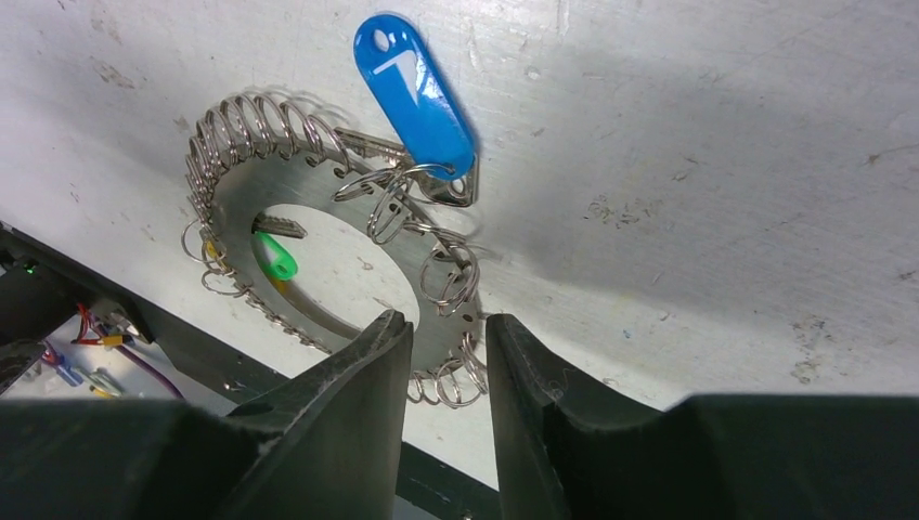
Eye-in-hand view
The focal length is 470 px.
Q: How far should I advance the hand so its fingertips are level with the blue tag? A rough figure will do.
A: 39 mm.
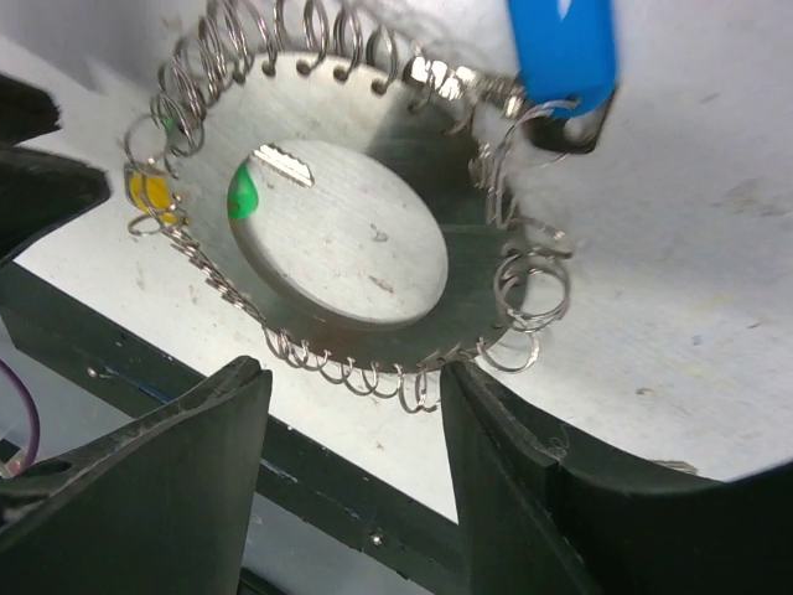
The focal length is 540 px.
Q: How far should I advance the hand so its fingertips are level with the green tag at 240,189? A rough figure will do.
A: 81 mm.
